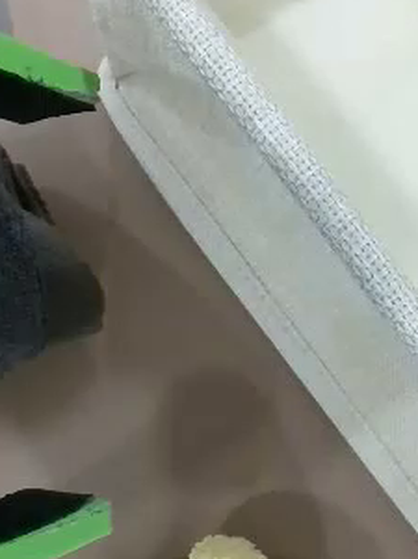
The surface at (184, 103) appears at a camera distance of 15.8 cm.
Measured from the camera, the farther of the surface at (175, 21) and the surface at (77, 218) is the surface at (77, 218).
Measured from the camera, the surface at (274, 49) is 24.9 cm away.
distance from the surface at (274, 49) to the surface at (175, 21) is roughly 14.3 cm
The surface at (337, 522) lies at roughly 22.6 cm from the camera.
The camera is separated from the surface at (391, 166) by 24.2 cm.
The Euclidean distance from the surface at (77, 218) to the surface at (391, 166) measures 11.8 cm.
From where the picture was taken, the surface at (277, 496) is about 22.8 cm away.
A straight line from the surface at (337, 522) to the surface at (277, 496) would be 2.4 cm long.
